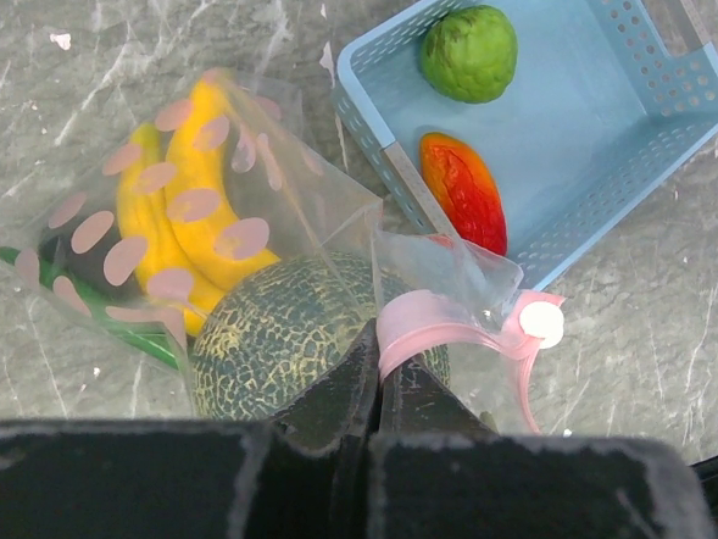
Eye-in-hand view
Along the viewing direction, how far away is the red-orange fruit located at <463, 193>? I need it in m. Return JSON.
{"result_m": 0.393}
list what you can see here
A blue basket with a green and a red-orange item in it, a clear pink-spotted bag with bananas, a melon and a long green item, and black gripper fingers.
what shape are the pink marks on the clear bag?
They're mostly oval spots.
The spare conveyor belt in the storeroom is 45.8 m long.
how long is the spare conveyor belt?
45.8 m
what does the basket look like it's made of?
It looks like it's made of plastic.
